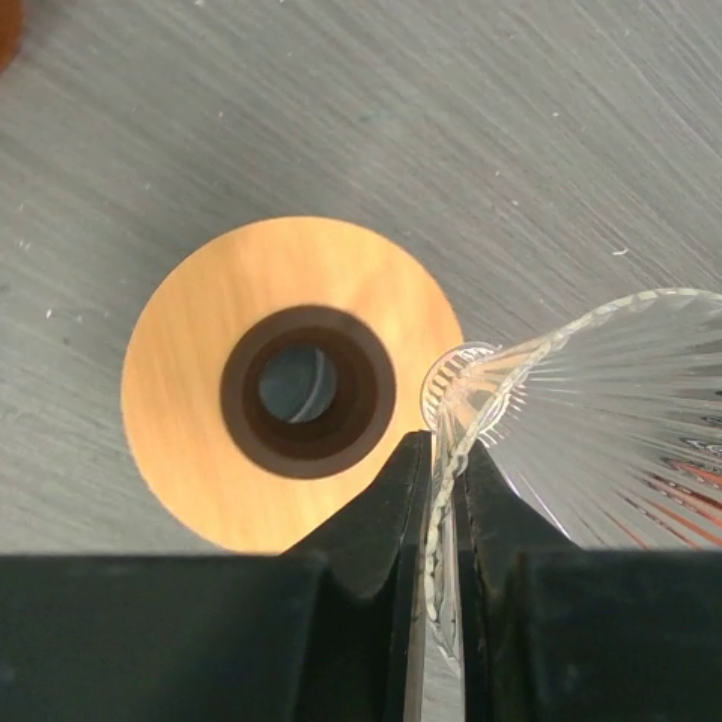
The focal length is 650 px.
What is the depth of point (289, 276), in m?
0.218
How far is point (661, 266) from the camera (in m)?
0.466
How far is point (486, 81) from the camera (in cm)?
39.4
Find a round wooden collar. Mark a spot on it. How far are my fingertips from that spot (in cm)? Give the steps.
Where the fingertips would meet: pixel (439, 448), depth ~ 14.9 cm
Round wooden collar: pixel (298, 282), depth ~ 21.9 cm
Forward = object depth - fingertip depth = 21.9 - 14.9 = 7.0 cm
Right of the fingertips ~ -4.9 cm
Down from the fingertips ~ -4.7 cm
Total distance = sqrt(forward**2 + right**2 + down**2) = sqrt(7.0**2 + (-4.9)**2 + (-4.7)**2) = 9.8 cm
